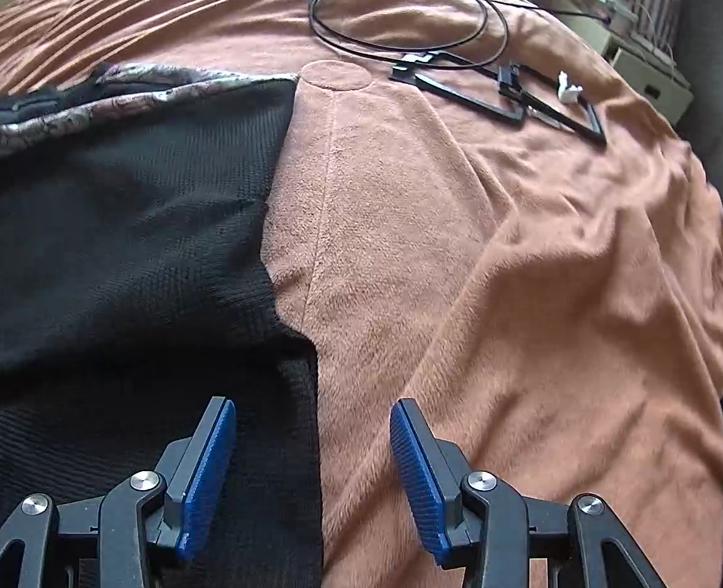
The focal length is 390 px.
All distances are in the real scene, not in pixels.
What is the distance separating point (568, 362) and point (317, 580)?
0.165 metres

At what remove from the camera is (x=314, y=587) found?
0.114 metres

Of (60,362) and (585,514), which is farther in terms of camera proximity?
(60,362)

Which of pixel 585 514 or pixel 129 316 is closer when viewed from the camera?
pixel 585 514

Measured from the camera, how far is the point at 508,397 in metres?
0.175

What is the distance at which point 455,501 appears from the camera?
0.072 m

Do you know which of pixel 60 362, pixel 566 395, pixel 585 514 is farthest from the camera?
pixel 566 395

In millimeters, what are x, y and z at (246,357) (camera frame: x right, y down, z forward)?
(-46, 26, 154)

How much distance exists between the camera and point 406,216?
22.1cm

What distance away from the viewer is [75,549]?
0.052m

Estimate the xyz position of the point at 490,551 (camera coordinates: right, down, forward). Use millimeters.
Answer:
(24, 44, 56)

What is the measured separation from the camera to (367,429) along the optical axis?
15.8cm

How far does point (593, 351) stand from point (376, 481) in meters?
0.148

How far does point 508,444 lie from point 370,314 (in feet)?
0.300

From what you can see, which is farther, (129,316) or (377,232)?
(377,232)

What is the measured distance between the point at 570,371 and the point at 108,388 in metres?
0.225

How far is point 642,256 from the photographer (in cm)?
22.5

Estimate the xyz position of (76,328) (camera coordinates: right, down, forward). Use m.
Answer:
(-0.117, 0.014, 0.132)

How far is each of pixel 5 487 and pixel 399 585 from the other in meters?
0.168

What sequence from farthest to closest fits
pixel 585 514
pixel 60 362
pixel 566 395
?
pixel 566 395
pixel 60 362
pixel 585 514

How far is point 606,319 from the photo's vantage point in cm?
20.7

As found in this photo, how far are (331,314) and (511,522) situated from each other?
13.5 cm

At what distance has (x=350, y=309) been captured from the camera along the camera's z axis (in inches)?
7.48
